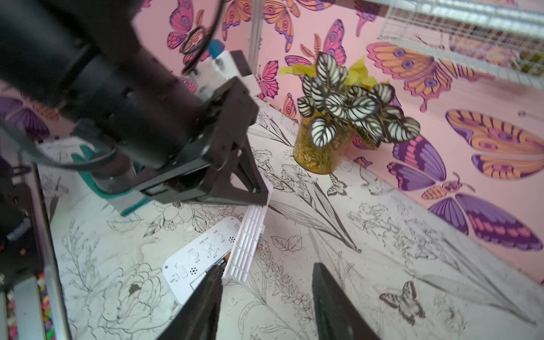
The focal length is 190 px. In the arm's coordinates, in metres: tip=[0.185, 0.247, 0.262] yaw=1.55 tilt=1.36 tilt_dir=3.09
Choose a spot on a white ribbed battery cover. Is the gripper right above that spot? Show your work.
White ribbed battery cover: pixel (248, 244)
Going straight down, the gripper lands: below the picture
Gap right in the picture ~ -0.009 m
Gap up in the picture ~ 0.048 m
Picture right, in the arm's axes = (cos(yaw), sin(yaw)) = (cos(1.55), sin(1.55)) = (0.021, 1.000)
Picture up, in the arm's axes = (-sin(yaw), cos(yaw)) = (-1.000, 0.021)
Move = gap right * picture right + gap up * picture up = -0.009 * (0.021, 1.000) + 0.048 * (-1.000, 0.021) = (-0.048, -0.008) m
New position = tip + move = (0.185, 0.247) + (-0.048, -0.008) = (0.137, 0.239) m
Length of the move = sqrt((-0.048)**2 + (-0.008)**2) = 0.049 m
Lined up (within 0.02 m)? 0.049 >= 0.02, so no
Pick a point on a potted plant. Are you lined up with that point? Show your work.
Potted plant: pixel (339, 117)
Going straight down, the gripper lands: below the picture
Gap right in the picture ~ 0.127 m
Gap up in the picture ~ 0.271 m
Picture right, in the arm's axes = (cos(yaw), sin(yaw)) = (cos(1.55), sin(1.55)) = (0.021, 1.000)
Picture up, in the arm's axes = (-sin(yaw), cos(yaw)) = (-1.000, 0.021)
Move = gap right * picture right + gap up * picture up = 0.127 * (0.021, 1.000) + 0.271 * (-1.000, 0.021) = (-0.268, 0.133) m
New position = tip + move = (0.185, 0.247) + (-0.268, 0.133) = (-0.083, 0.380) m
Length of the move = sqrt((-0.268)**2 + 0.133**2) = 0.299 m
Lined up (within 0.02 m)? 0.299 >= 0.02, so no
